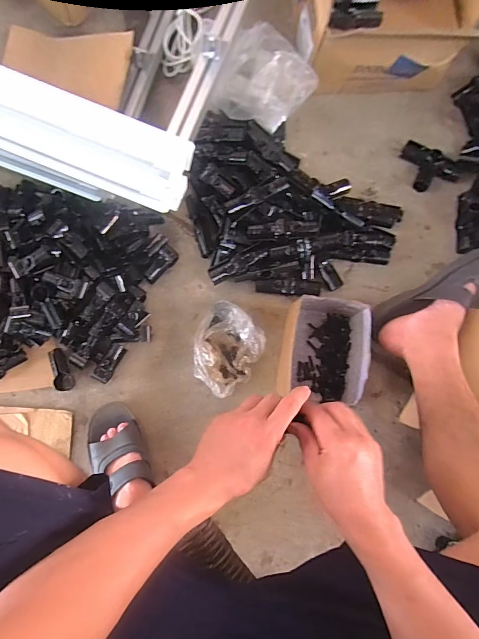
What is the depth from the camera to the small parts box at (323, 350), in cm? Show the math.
Edges: (323, 297), (323, 403)
Actual size across the line of sight ≈ 20.3 cm
Size in pixels = 403 − 297 = 106 px
Focal length ≈ 360 px
Depth = focal length × actual size / size in pixels = 360 × 20.3 / 106 = 68.9 cm
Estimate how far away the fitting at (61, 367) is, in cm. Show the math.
Edges: (57, 347), (65, 391)
Actual size across the line of sight ≈ 8.7 cm
Size in pixels = √((65 − 57)² + (391 − 347)²) = 45 px
Depth = focal length × actual size / size in pixels = 360 × 8.7 / 45 = 69.6 cm
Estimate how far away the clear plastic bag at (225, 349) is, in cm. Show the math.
Edges: (251, 317), (198, 380)
Actual size across the line of sight ≈ 16.2 cm
Size in pixels = √((251 − 198)² + (380 − 317)²) = 82 px
Depth = focal length × actual size / size in pixels = 360 × 16.2 / 82 = 71.1 cm
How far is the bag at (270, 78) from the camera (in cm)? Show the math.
Edges: (271, 25), (232, 119)
Actual size across the line of sight ≈ 20.9 cm
Size in pixels = √((271 − 232)² + (119 − 25)²) = 102 px
Depth = focal length × actual size / size in pixels = 360 × 20.9 / 102 = 73.8 cm
